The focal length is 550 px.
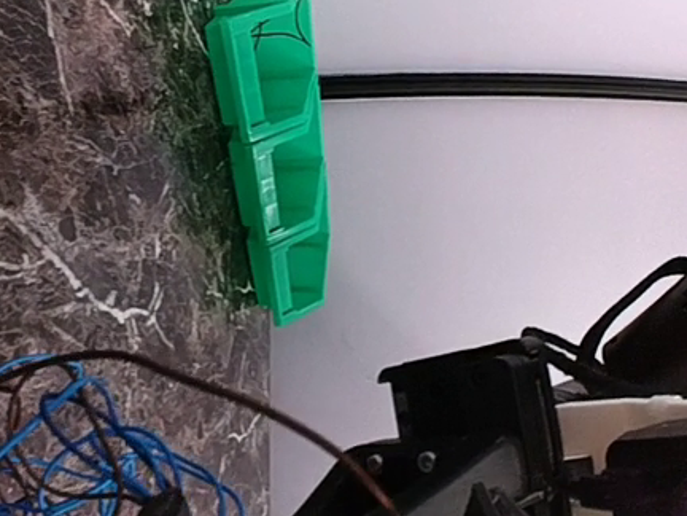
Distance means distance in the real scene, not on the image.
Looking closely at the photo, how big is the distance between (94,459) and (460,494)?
20.3 cm

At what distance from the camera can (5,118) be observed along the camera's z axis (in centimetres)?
18.9

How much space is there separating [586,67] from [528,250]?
31.8 centimetres

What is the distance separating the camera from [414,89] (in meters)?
0.842

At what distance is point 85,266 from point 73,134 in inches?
2.67

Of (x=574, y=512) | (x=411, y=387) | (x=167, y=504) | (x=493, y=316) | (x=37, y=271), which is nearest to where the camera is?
(x=167, y=504)

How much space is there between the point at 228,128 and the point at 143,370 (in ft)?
0.883

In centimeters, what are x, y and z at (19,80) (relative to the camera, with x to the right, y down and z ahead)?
(-13.8, -7.5, 19.7)

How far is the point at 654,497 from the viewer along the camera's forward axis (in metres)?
0.108

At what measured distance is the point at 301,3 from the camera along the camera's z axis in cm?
54.6

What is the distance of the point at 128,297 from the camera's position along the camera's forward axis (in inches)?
12.17

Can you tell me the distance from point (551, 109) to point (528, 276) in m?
0.284

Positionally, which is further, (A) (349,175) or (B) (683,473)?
(A) (349,175)

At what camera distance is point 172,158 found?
0.381 metres

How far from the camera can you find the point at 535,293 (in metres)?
0.795

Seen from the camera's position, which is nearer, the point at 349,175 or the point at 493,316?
the point at 493,316

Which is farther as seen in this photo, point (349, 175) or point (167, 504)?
point (349, 175)

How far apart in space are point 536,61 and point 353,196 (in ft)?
1.194

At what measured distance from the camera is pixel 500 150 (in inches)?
32.97

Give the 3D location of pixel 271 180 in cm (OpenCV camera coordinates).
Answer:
(-7.1, -7.5, 52.8)

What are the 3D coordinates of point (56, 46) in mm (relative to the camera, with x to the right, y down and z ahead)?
(-136, -100, 222)

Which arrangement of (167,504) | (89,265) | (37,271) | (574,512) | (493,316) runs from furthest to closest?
(493,316)
(89,265)
(37,271)
(574,512)
(167,504)

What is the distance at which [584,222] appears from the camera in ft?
2.649
